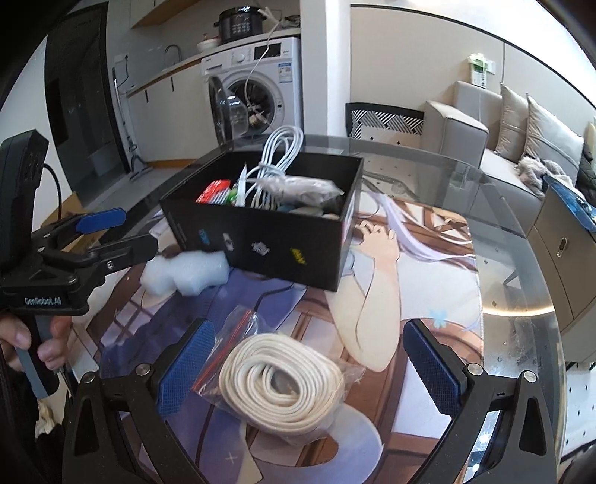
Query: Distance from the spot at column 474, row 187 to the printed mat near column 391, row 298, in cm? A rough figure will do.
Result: About 40 cm
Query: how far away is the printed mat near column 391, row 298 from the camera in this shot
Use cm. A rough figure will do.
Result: About 18 cm
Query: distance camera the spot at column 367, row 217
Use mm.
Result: About 265 mm
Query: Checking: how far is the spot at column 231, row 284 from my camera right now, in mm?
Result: About 202 mm
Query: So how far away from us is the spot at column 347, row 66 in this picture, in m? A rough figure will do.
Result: About 1.05 m
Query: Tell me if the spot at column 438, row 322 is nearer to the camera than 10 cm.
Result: Nope
